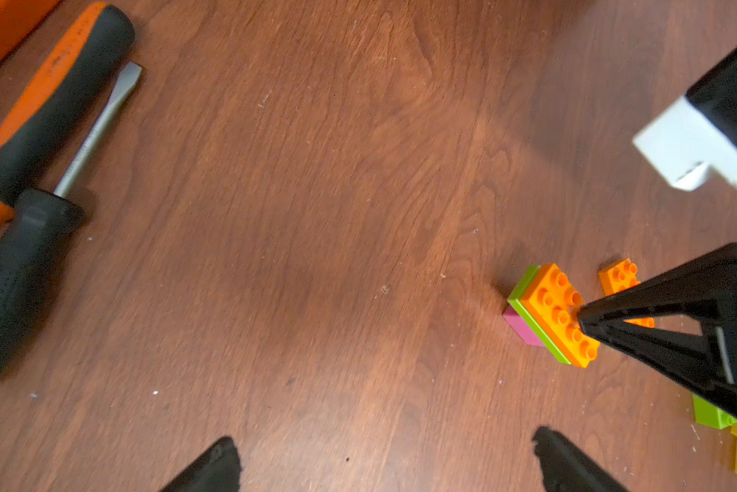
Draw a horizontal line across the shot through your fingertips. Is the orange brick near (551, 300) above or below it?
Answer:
above
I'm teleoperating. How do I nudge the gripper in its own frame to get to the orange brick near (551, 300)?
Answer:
right: 10.7cm, down: 2.4cm, forward: 11.4cm
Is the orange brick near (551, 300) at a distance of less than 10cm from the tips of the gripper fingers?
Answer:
no
